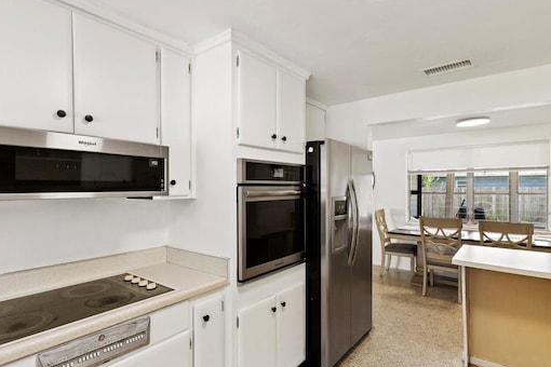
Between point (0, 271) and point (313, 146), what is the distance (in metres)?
2.01

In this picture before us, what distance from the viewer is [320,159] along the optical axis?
2.34m

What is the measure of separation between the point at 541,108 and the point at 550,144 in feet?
5.02

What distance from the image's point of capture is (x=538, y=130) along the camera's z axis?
4.20 meters

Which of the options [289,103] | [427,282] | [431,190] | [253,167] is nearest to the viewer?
[253,167]

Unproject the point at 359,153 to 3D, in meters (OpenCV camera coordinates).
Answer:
(0.77, -0.27, 2.76)

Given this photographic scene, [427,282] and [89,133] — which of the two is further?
[427,282]

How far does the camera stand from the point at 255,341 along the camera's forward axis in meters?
1.96

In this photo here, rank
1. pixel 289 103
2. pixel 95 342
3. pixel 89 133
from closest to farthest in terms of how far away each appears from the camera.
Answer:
pixel 95 342 < pixel 89 133 < pixel 289 103

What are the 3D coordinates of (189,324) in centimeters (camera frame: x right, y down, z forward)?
(-47, 77, 166)

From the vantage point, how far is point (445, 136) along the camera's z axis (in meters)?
4.89

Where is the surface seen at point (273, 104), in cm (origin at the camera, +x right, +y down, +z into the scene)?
(-1, -56, 215)

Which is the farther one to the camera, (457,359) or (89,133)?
(457,359)

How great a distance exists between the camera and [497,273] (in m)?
2.38

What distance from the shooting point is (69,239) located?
1813 millimetres

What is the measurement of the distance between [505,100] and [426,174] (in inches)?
113

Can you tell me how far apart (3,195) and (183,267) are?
3.68 ft

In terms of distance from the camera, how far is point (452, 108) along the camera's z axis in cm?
268

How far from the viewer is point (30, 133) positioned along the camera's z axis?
1313 millimetres

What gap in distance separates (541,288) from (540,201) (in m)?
2.84

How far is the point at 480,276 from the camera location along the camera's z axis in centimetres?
245

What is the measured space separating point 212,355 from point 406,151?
186 inches

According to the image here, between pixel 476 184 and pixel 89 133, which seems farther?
pixel 476 184
